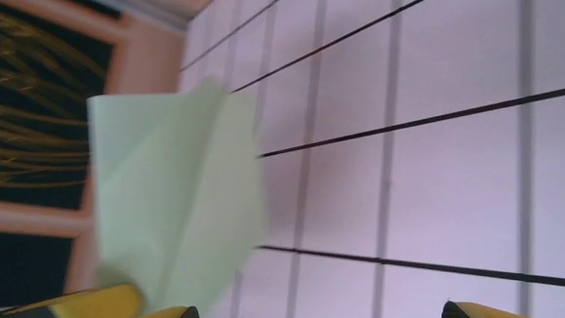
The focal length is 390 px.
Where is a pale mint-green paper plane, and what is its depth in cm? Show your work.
Pixel: (181, 218)
Opposite edges: (96, 201), (260, 194)
Span in the image = sqrt((260 - 96)^2 + (201 - 194)^2) = 164 px
Actual span ≈ 9.2 cm
Distance from the camera = focal length * actual span / span in the image = 390 * 9.2 / 164 = 21.9 cm
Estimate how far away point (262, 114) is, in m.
0.45
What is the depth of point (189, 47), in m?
0.70
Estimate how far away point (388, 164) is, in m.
0.29
